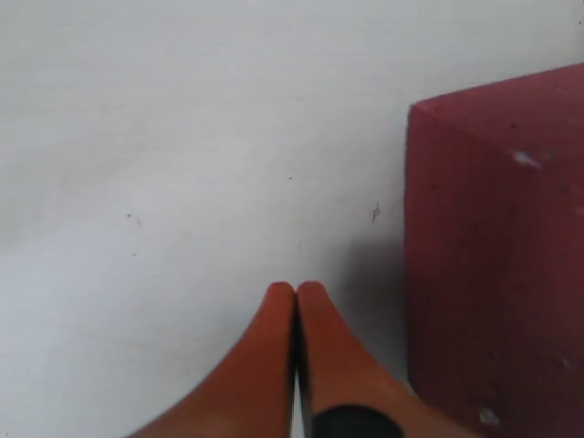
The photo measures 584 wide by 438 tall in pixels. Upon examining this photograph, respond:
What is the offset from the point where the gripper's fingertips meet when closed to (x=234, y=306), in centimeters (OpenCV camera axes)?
(-2.3, 1.0, 5.5)

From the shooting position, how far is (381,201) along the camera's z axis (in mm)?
193

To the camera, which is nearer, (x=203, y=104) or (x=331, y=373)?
(x=331, y=373)

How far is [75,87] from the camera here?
0.553ft

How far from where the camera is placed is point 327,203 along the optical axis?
187 mm

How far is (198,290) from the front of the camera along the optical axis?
172 millimetres

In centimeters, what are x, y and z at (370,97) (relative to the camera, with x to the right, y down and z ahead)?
(3.5, -4.4, 19.6)

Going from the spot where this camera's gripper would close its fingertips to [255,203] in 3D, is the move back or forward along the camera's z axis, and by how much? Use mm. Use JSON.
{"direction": "forward", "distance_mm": 61}

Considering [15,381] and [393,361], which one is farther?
[393,361]

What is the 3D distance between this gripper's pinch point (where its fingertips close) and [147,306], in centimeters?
7.3

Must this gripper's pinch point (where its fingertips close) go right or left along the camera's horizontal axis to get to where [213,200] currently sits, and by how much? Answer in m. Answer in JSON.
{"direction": "left", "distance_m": 0.032}

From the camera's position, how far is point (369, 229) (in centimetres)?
19.0

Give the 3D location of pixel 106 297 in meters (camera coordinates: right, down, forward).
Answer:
(-0.067, 0.036, 0.164)

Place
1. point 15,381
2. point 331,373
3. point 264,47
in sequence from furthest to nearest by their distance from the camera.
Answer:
point 264,47
point 15,381
point 331,373

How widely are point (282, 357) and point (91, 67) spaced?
14.0cm

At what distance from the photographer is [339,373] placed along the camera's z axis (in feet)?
0.24

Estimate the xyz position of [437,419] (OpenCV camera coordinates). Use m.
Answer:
(0.020, 0.030, 0.061)

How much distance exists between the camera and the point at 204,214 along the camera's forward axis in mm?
175

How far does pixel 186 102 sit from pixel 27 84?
0.184 feet

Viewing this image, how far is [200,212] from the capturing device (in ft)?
0.57

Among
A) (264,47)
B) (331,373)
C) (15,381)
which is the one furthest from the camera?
(264,47)

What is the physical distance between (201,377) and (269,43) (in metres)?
0.14

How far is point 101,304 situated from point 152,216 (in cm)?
3.6

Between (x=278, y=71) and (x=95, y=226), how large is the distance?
0.310ft

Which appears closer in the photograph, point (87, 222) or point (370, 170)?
point (87, 222)

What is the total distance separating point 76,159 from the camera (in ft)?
0.55

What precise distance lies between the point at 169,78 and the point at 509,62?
0.16 meters
